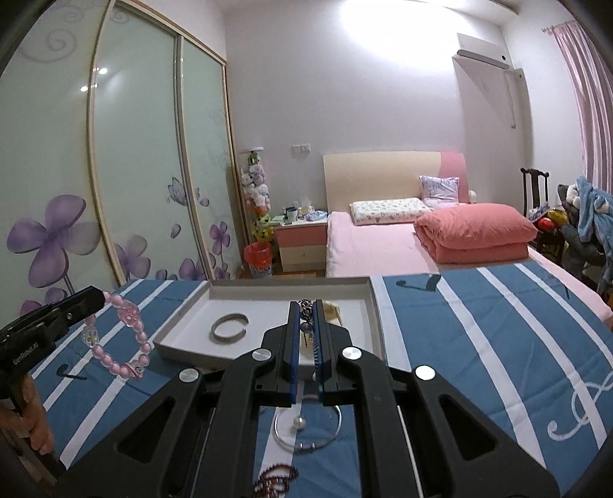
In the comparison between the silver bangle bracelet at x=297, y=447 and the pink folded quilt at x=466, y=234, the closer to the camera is the silver bangle bracelet.
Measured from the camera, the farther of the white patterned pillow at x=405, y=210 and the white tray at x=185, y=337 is the white patterned pillow.
